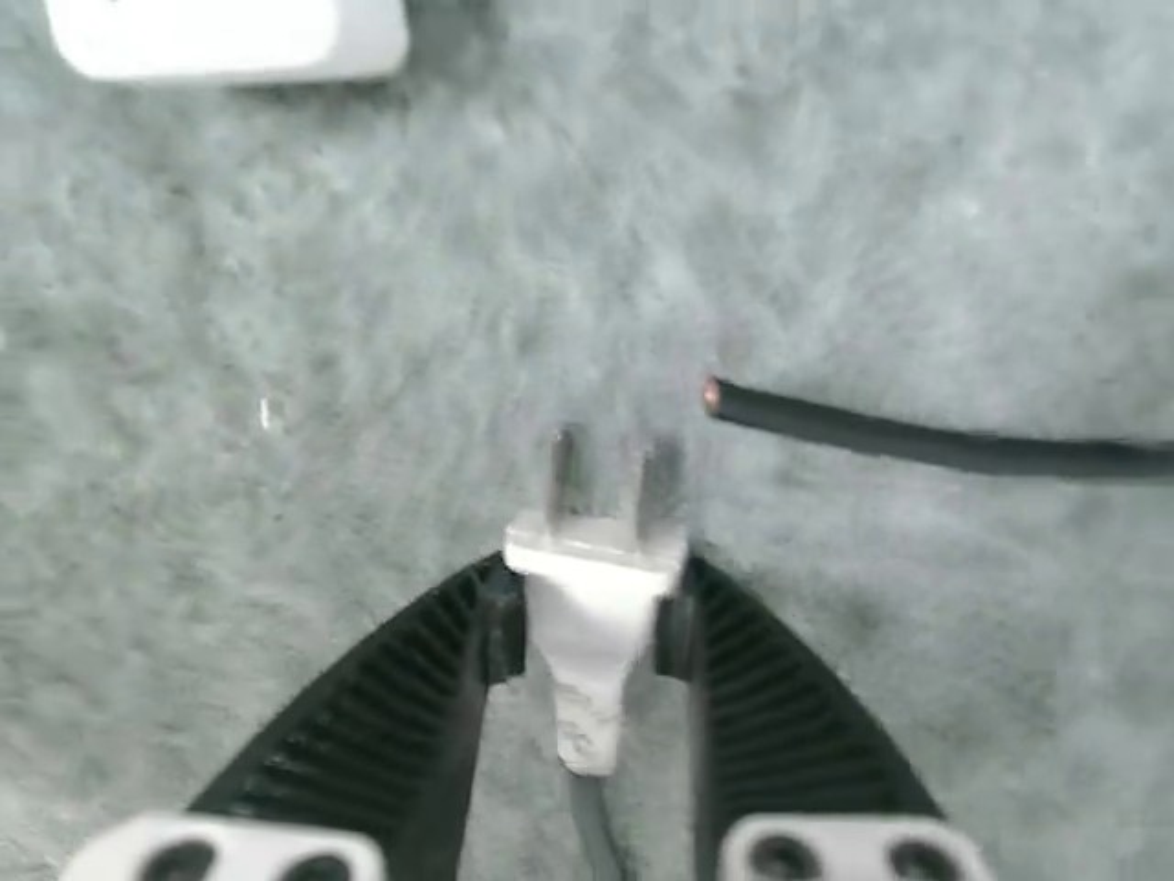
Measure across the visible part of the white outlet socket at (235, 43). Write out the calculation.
Actual size ≈ 4.4 cm
Edge pixels: (54, 43), (409, 43)
Apparent size = 409 - 54 = 355 px
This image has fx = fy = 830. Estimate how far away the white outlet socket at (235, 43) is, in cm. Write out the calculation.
Distance from the camera = focal length × actual size / apparent size = 830 × 4.4 / 355 = 10.3 cm
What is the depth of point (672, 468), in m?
0.128
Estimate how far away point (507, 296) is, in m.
0.118
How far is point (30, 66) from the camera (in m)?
0.112
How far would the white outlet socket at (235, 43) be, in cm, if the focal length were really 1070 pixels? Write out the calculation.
Distance from the camera = focal length × actual size / apparent size = 1070 × 4.4 / 355 = 13.3 cm
